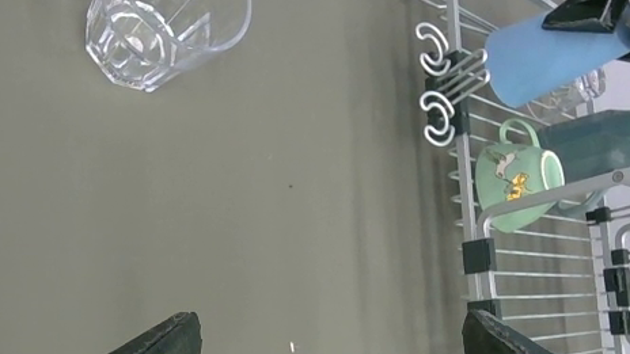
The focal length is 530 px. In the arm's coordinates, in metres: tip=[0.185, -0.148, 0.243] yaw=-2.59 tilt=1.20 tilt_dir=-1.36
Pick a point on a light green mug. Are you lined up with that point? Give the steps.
Light green mug: at (512, 170)
Where the gripper would land, going straight down: (88, 344)
Offset right in the picture: about 0.355 m
Offset up in the picture: about 0.175 m
Picture right, in the arm's axes = (cos(yaw), sin(yaw)) = (cos(-2.59), sin(-2.59)) = (-0.852, -0.524)
Picture up, in the arm's axes = (-sin(yaw), cos(yaw)) = (0.524, -0.852)
Move = offset right * picture right + offset up * picture up = 0.355 * (-0.852, -0.524) + 0.175 * (0.524, -0.852) = (-0.211, -0.335) m
Target = tip + move = (0.185, -0.148) + (-0.211, -0.335) = (-0.026, -0.483) m
Length of the move = sqrt((-0.211)^2 + (-0.335)^2) = 0.396 m
Lined up (within 0.02 m)? 0.396 >= 0.02, so no
